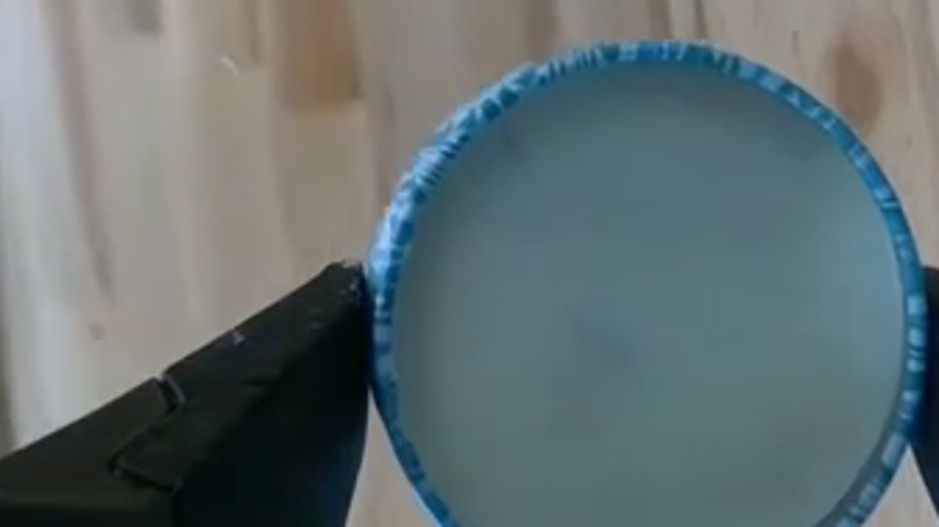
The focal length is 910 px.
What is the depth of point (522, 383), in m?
0.10
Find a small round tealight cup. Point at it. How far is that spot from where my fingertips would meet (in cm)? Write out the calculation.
Where the fingertips would meet: pixel (635, 328), depth ~ 11.0 cm
Small round tealight cup: pixel (636, 324), depth ~ 9.9 cm
Ahead = object depth - fingertip depth = 9.9 - 11.0 = -1.1 cm
Right of the fingertips ~ -0.1 cm
Down from the fingertips ~ -0.2 cm
Total distance = sqrt(ahead**2 + right**2 + down**2) = sqrt((-1.1)**2 + (-0.1)**2 + (-0.2)**2) = 1.1 cm
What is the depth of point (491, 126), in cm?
9.7
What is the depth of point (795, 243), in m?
0.10
